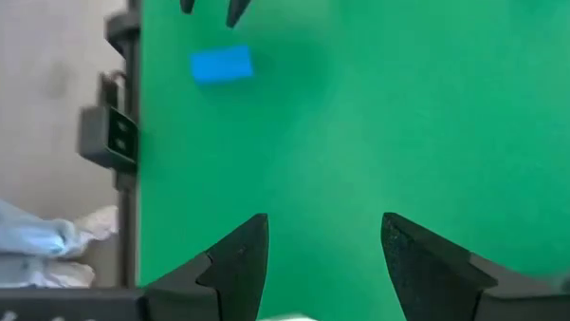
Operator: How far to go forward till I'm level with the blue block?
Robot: Around 0.228 m.
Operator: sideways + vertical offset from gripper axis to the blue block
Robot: Left: 0.083 m and up: 0.050 m.
